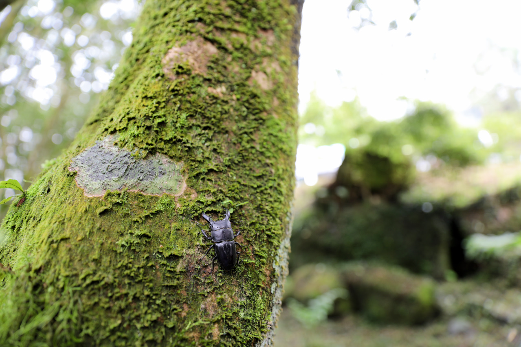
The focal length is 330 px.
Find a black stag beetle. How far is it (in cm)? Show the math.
Position in the image: (222, 241)
Endpoints: (205, 213), (230, 269)
Size in the image = √((230 - 205)² + (269 - 213)²) = 61 px
Actual size ≈ 4.7 cm
Depth = focal length · actual size / size in the image = 330 · 4.7 / 61 = 25.4 cm
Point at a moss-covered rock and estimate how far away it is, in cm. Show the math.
Position in the image: (374, 236)
Endpoints: (293, 231), (449, 241)
Size in the image = √((449 - 293)² + (241 - 231)²) = 156 px
Actual size ≈ 81.3 cm
Depth = focal length · actual size / size in the image = 330 · 81.3 / 156 = 172.0 cm
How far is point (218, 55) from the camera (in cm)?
31.4
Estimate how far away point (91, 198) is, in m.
0.24
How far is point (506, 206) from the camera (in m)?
1.42
